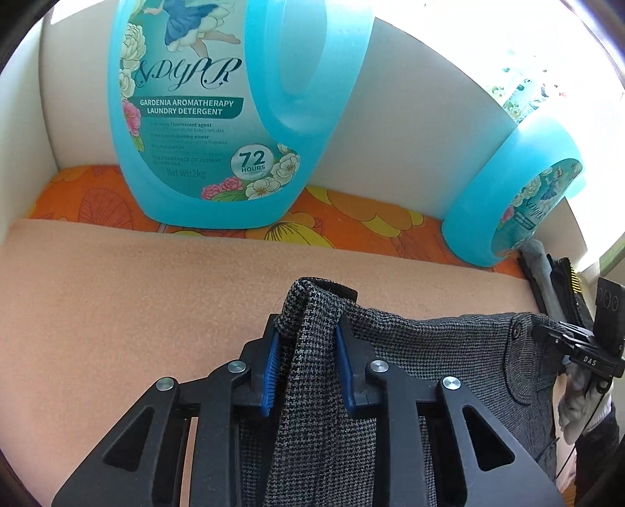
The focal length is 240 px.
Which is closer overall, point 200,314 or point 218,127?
point 218,127

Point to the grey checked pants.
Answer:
(456,350)

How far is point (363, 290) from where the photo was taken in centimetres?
18.1

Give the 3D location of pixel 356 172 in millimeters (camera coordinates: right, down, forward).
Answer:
(50, -87, 230)

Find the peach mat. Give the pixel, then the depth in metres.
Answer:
(129, 312), 0.115 metres

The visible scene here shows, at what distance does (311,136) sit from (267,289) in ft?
0.34

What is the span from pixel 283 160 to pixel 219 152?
4.1cm

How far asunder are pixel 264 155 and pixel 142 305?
4.69 inches

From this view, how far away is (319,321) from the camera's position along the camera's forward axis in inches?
4.13

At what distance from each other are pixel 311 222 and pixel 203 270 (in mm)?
103

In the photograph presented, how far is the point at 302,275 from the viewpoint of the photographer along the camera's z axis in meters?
0.17

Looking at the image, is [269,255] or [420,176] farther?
[420,176]

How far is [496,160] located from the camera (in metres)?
0.18

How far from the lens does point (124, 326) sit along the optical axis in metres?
0.11

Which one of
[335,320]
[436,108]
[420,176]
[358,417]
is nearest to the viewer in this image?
[358,417]

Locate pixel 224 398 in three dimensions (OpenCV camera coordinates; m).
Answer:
(-0.025, 0.043, 0.061)

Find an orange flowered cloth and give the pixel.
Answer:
(94, 199)

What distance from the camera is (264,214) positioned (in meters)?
0.18

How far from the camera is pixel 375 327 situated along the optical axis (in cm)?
12.0

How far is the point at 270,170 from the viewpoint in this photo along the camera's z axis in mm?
145
